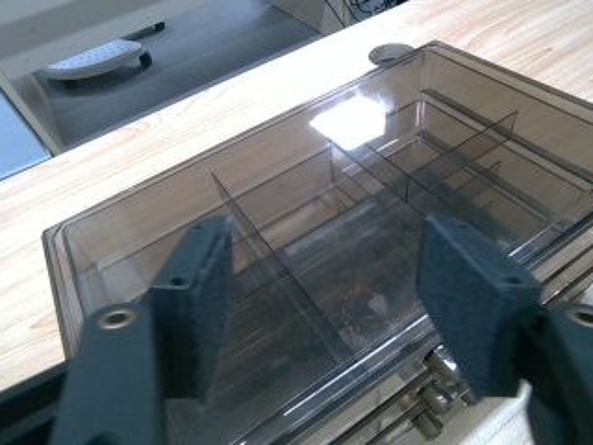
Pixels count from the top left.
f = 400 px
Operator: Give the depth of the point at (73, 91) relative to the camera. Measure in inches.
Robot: 61.8
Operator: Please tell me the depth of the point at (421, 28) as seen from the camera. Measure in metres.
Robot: 0.450
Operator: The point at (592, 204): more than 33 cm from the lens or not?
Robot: no
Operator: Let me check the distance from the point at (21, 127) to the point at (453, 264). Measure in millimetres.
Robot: 1371
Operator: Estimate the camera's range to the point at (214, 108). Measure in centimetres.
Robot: 39.5
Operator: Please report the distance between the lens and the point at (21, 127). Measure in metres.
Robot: 1.133
